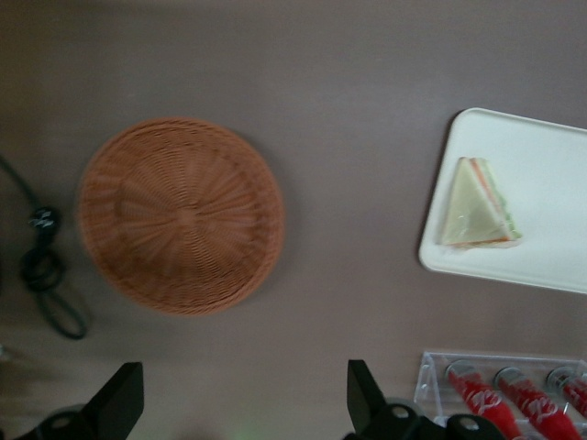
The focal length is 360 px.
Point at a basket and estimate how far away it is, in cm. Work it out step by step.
Position in the image: (182, 203)
Opposite edges: (79, 216), (283, 216)
Size in the image = 283 − 79 = 204 px
Actual size ≈ 29.4 cm
Distance from the camera = focal length × actual size / size in the image = 360 × 29.4 / 204 = 51.9 cm
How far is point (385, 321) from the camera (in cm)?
61.8
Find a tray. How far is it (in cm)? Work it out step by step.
Position in the image: (537, 158)
Opposite edges: (501, 280), (526, 117)
Size in the image = √((526 − 501)² + (280 − 117)²) = 165 px
Actual size ≈ 26.7 cm
Distance from the camera = focal length × actual size / size in the image = 360 × 26.7 / 165 = 58.3 cm
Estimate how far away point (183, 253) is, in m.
0.557
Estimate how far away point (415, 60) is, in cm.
52.8
